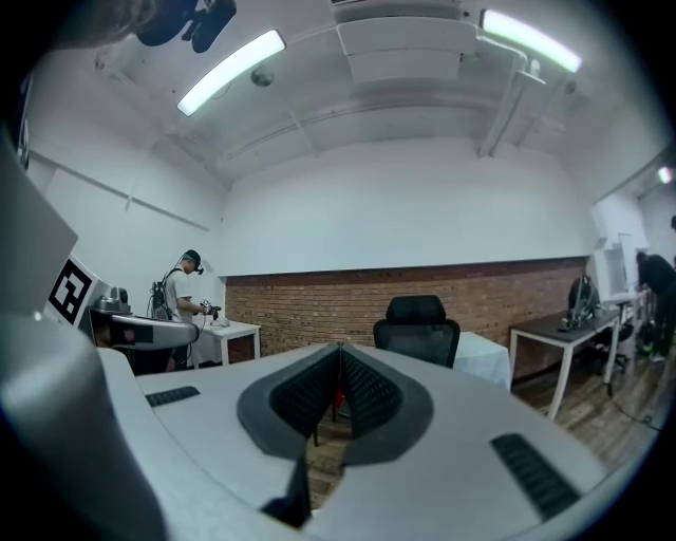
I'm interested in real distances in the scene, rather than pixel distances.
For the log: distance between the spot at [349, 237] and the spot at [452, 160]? Approximately 5.0 ft.
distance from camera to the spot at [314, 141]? 5.6 ft from the camera.
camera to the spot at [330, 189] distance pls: It's 5.7 ft away.
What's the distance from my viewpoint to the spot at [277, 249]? The depth is 5.9 ft.
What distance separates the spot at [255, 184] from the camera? Around 7.0 ft.
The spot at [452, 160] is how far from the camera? About 4.6 ft from the camera.
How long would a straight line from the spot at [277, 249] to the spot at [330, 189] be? Roughly 3.1 ft in a straight line.
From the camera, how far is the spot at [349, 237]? About 5.2 ft.
